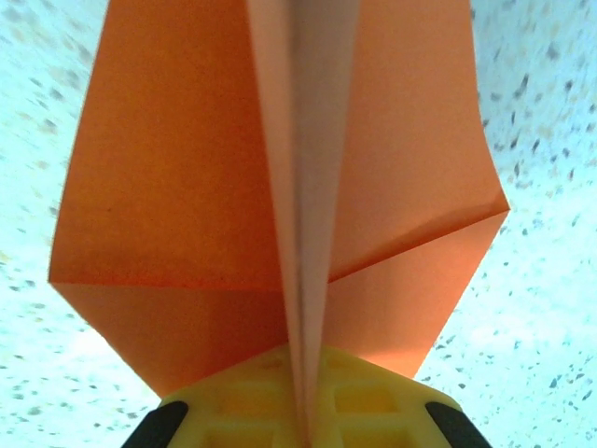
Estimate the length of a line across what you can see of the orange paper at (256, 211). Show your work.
True span ~ 11.2 cm
Opposite edges: (60, 211), (506, 211)
Apparent span = 506 - 60 = 446 px
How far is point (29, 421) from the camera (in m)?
0.114
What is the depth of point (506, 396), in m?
0.129
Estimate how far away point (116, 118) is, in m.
0.079
